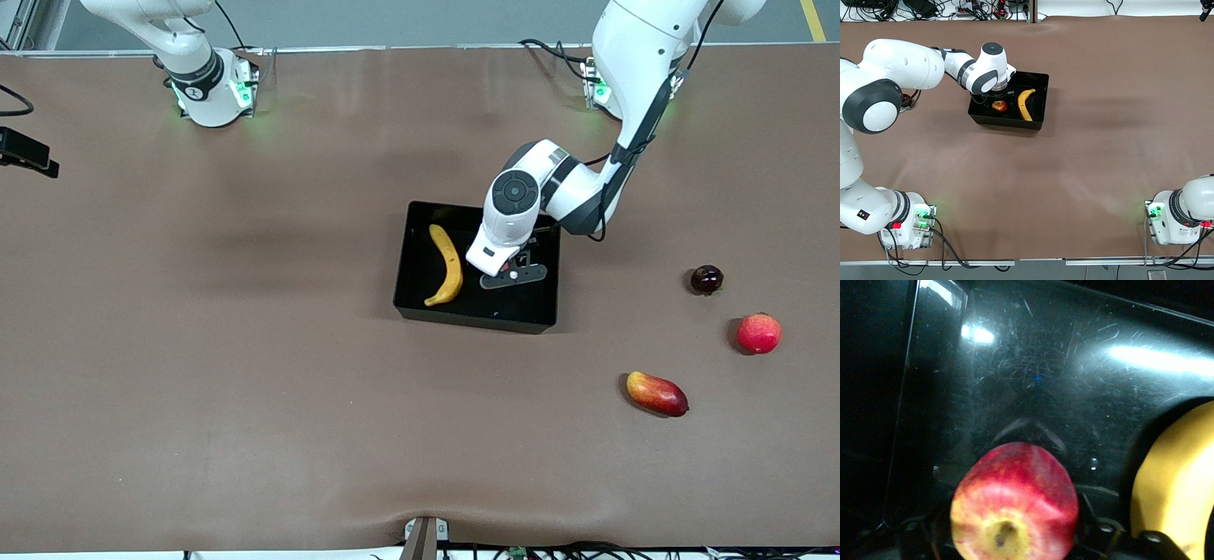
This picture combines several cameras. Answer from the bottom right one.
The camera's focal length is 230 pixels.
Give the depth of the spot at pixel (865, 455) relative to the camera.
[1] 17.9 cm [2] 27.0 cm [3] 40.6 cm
[1]
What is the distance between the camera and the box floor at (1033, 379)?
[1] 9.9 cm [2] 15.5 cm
[2]
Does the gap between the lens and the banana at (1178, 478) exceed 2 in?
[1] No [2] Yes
[2]
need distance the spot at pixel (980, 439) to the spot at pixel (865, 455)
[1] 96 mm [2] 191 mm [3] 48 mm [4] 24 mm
[1]
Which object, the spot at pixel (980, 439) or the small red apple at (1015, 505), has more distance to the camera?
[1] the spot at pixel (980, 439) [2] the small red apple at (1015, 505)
[1]
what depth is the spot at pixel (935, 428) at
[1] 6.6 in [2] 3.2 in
[1]
